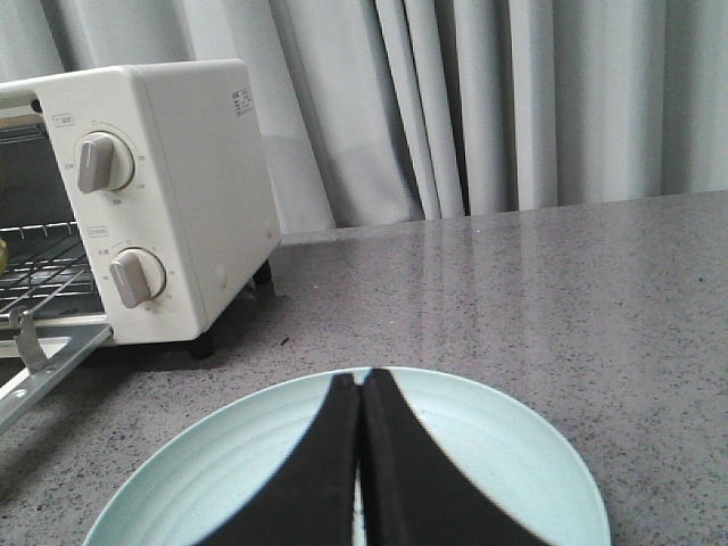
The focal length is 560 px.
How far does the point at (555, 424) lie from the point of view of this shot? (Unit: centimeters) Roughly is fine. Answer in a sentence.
The point at (555, 424) sits 29 cm from the camera.
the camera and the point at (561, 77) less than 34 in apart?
yes
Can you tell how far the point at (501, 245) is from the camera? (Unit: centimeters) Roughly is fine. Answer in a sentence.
The camera sees the point at (501, 245) at a depth of 56 cm.
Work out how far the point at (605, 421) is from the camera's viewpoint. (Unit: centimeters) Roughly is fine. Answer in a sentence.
Along the camera's viewing axis, the point at (605, 421) is 29 cm out.
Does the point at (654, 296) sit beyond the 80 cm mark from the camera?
no
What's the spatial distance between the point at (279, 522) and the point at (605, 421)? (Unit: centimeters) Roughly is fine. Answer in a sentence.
In the real scene, the point at (279, 522) and the point at (605, 421) are separated by 26 cm, point to point.
